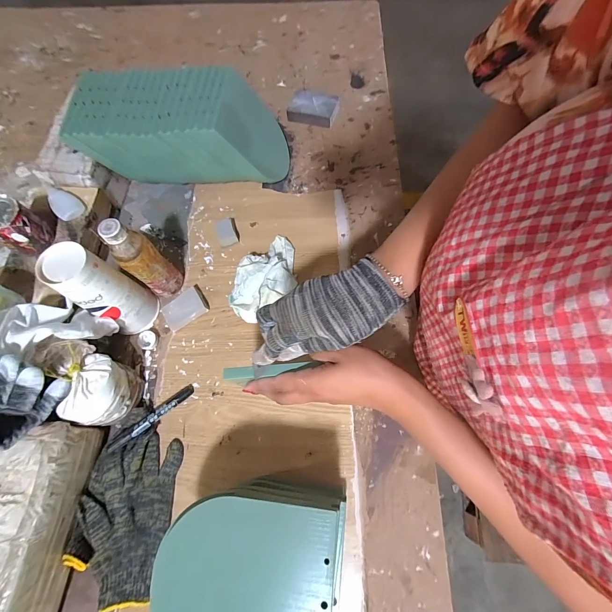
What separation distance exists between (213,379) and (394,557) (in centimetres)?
33.8

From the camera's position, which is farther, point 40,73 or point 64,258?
point 40,73

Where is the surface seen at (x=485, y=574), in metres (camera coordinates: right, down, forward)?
(0.647, 0.967, 1.109)

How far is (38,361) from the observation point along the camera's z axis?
387 mm

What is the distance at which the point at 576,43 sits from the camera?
0.206 meters

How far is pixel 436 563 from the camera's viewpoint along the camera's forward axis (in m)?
0.374

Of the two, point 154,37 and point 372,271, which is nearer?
point 372,271

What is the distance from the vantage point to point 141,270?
17.92 inches

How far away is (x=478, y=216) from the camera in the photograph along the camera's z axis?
198mm

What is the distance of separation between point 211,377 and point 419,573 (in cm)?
37.4

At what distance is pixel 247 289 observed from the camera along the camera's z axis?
0.501 meters

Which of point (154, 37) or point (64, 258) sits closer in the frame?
point (64, 258)

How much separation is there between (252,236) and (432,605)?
0.587m

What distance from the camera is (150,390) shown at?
49.1 cm

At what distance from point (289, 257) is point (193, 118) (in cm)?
26.9

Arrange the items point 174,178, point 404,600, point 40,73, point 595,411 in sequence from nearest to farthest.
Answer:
point 595,411 → point 404,600 → point 174,178 → point 40,73

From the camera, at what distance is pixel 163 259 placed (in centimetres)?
49.1

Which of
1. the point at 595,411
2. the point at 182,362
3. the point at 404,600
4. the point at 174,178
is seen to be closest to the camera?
the point at 595,411

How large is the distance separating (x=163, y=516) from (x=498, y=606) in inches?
52.35

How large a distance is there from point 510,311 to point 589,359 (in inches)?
1.49

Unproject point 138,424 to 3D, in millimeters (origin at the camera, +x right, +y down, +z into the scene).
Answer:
(-244, 173, 449)

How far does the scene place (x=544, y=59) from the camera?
0.238 metres

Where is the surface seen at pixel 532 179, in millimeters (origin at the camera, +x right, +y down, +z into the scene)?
(127, -71, 173)
